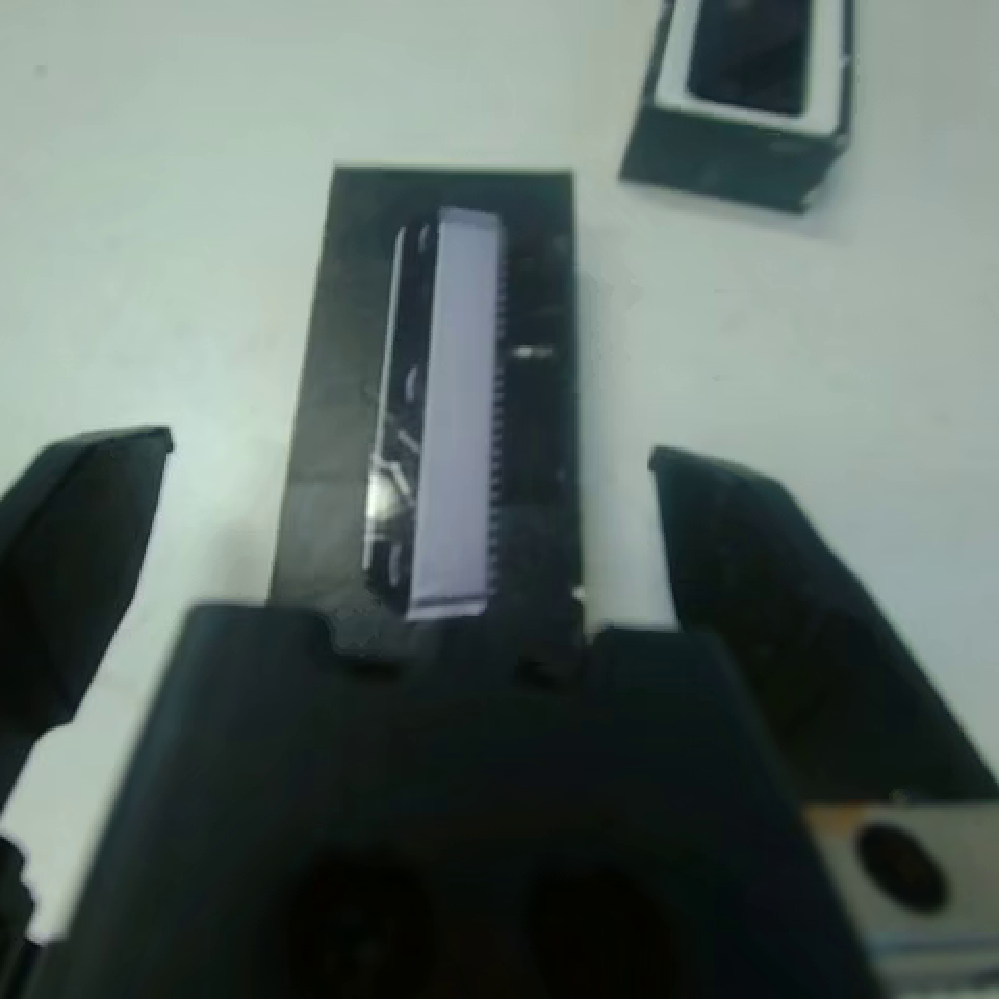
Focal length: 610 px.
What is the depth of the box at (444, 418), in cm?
11.8
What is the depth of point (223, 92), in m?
0.19
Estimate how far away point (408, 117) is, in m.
0.19
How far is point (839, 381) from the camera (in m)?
0.15
